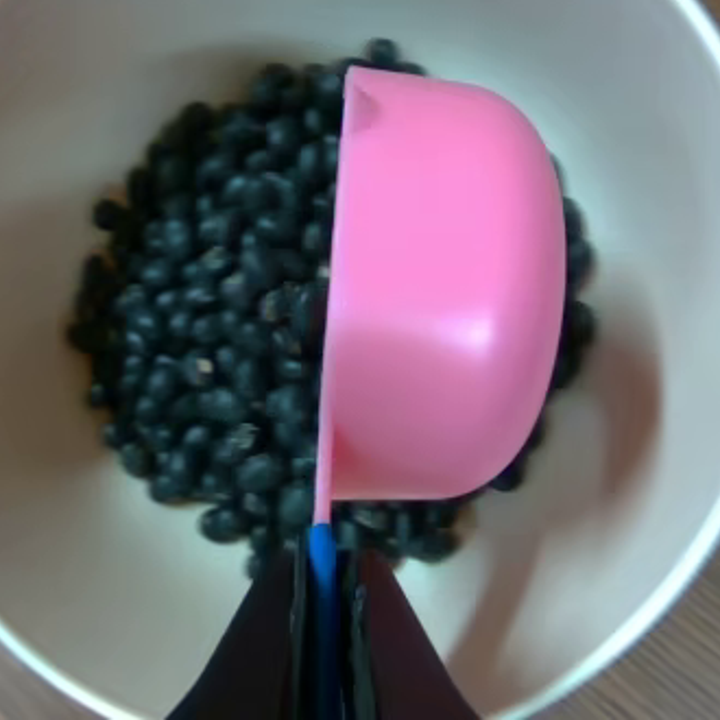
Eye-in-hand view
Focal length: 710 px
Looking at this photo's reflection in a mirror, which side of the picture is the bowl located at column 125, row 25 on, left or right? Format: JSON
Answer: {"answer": "right"}
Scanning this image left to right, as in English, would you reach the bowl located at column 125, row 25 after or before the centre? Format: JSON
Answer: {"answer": "before"}
